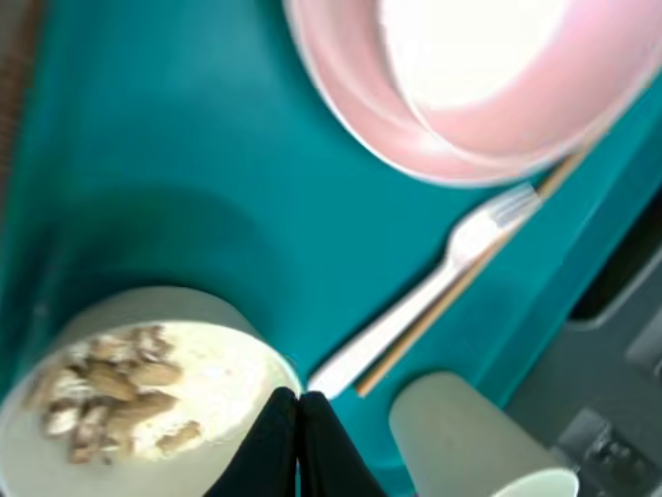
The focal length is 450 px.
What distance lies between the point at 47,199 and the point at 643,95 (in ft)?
0.956

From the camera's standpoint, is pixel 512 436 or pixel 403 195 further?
pixel 512 436

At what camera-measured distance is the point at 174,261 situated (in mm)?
192

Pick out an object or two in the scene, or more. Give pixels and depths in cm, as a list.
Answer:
- white bowl [134,402]: 19.0 cm

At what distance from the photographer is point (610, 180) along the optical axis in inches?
10.58

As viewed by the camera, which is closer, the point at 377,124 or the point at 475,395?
the point at 377,124

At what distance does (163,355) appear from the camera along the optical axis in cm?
18.7

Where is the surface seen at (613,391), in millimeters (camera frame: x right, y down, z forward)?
(160, 81, 264)

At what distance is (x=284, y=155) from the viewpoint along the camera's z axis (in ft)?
0.622

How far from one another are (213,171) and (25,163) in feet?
0.218

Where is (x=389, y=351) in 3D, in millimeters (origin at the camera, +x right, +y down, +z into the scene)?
(33, 60, 262)

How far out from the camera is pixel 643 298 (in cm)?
26.2

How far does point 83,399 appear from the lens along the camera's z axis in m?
0.183

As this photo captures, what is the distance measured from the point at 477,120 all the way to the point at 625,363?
0.556ft

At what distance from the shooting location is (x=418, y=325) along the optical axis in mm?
258

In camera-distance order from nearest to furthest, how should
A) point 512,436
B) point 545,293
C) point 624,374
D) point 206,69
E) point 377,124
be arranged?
point 206,69 < point 377,124 < point 512,436 < point 624,374 < point 545,293

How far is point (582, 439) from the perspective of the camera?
271 millimetres

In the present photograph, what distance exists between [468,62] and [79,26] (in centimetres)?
15.3
